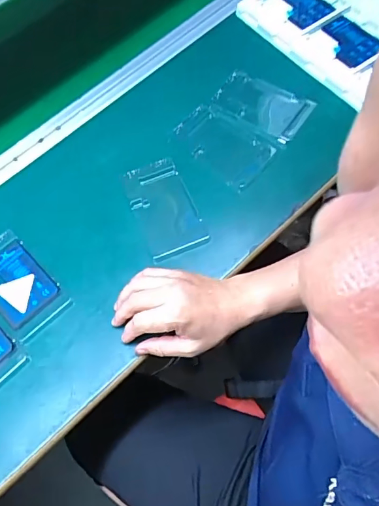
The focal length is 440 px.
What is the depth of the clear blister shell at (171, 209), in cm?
54.5
